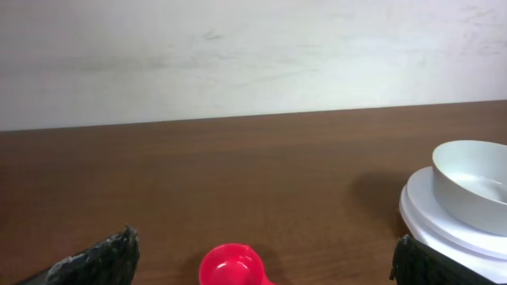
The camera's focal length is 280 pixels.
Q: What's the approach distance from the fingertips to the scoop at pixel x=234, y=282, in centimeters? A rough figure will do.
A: 11 centimeters.
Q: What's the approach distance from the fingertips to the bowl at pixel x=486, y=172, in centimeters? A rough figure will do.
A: 21 centimeters.
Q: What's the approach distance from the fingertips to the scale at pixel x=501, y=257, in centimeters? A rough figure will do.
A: 11 centimeters.
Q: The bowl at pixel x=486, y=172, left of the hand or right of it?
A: Right.
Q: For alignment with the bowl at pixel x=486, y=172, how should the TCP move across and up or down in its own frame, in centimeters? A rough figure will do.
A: Right by 26 centimeters, down by 9 centimeters.
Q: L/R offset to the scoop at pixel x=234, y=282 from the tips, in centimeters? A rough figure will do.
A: Left by 3 centimeters.
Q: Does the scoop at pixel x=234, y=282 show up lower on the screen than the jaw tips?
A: Yes.
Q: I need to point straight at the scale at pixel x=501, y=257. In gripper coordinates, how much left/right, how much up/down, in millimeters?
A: Right by 215 millimeters, down by 127 millimeters.
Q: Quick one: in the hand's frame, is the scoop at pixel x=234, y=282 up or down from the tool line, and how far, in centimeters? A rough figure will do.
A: Down by 15 centimeters.
